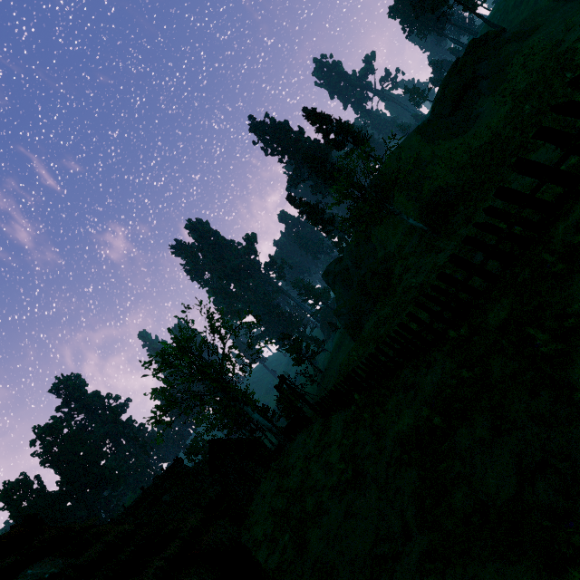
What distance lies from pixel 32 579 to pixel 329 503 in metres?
9.01

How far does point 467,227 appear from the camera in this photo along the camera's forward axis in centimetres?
1845

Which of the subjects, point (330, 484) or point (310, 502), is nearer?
point (330, 484)

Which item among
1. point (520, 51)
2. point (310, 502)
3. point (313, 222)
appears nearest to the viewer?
point (310, 502)

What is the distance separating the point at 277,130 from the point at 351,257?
4209 centimetres

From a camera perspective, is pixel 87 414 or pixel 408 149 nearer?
pixel 408 149

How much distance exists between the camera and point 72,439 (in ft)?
224

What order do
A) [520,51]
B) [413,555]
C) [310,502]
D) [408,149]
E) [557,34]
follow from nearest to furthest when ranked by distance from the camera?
[413,555] → [310,502] → [557,34] → [520,51] → [408,149]

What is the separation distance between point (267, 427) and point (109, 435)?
242 feet

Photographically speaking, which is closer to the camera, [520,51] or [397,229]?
[520,51]

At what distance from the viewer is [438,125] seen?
113 ft

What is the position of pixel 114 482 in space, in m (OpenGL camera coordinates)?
(-40.02, -43.95, -66.19)

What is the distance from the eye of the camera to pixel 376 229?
44.5m

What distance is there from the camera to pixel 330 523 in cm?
1030

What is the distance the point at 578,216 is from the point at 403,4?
106415 mm

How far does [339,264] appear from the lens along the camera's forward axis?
181 ft

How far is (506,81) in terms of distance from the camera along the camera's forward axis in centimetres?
2791

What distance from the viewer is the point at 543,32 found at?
26469 mm

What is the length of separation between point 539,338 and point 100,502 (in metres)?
97.8

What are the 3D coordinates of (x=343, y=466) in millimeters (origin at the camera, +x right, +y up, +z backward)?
(2015, -6586, -10836)

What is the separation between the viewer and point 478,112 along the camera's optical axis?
96.4ft

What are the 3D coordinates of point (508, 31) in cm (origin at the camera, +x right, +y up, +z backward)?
(2331, 2756, -3089)

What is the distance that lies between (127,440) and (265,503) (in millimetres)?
77028
